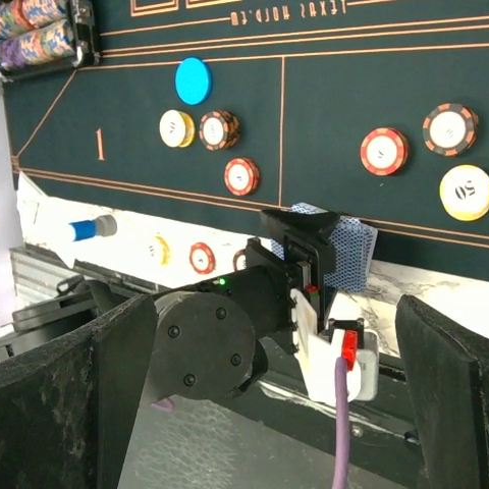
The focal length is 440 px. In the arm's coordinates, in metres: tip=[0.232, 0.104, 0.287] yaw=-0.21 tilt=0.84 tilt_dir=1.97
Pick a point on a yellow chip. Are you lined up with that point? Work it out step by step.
Yellow chip: pixel (467, 192)
Spot straight below the gripper: (458, 212)
Offset right in the picture: about 0.006 m
Offset up in the picture: about 0.017 m
Picture right, in the arm's axes = (cos(yaw), sin(yaw)) = (cos(-0.21), sin(-0.21)) = (0.978, -0.208)
Picture up, in the arm's axes = (-sin(yaw), cos(yaw)) = (0.208, 0.978)
Move = offset right * picture right + offset up * picture up = 0.006 * (0.978, -0.208) + 0.017 * (0.208, 0.978) = (0.009, 0.015) m
Goal = tip + move = (0.232, 0.104) + (0.009, 0.015) = (0.241, 0.119) m
Length of the move = sqrt(0.009^2 + 0.015^2) = 0.017 m
Lined up (within 0.02 m)? 0.017 < 0.02, so yes
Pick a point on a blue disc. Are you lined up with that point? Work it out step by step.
Blue disc: pixel (193, 79)
Spot straight below the gripper: (458, 212)
Offset right in the picture: about -0.297 m
Offset up in the picture: about 0.130 m
Picture right, in the arm's axes = (cos(yaw), sin(yaw)) = (cos(-0.21), sin(-0.21)) = (0.978, -0.208)
Picture up, in the arm's axes = (-sin(yaw), cos(yaw)) = (0.208, 0.978)
Move = offset right * picture right + offset up * picture up = -0.297 * (0.978, -0.208) + 0.130 * (0.208, 0.978) = (-0.263, 0.189) m
Goal = tip + move = (0.232, 0.104) + (-0.263, 0.189) = (-0.031, 0.293) m
Length of the move = sqrt((-0.263)^2 + 0.189^2) = 0.324 m
Lined up (within 0.02 m)? 0.324 >= 0.02, so no
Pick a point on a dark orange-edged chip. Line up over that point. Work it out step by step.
Dark orange-edged chip: pixel (449, 128)
Spot straight below the gripper: (458, 212)
Offset right in the picture: about -0.010 m
Offset up in the picture: about 0.066 m
Picture right, in the arm's axes = (cos(yaw), sin(yaw)) = (cos(-0.21), sin(-0.21)) = (0.978, -0.208)
Picture up, in the arm's axes = (-sin(yaw), cos(yaw)) = (0.208, 0.978)
Move = offset right * picture right + offset up * picture up = -0.010 * (0.978, -0.208) + 0.066 * (0.208, 0.978) = (0.004, 0.067) m
Goal = tip + move = (0.232, 0.104) + (0.004, 0.067) = (0.236, 0.171) m
Length of the move = sqrt(0.004^2 + 0.067^2) = 0.067 m
Lined up to begin with (within 0.02 m)? 0.067 >= 0.02, so no
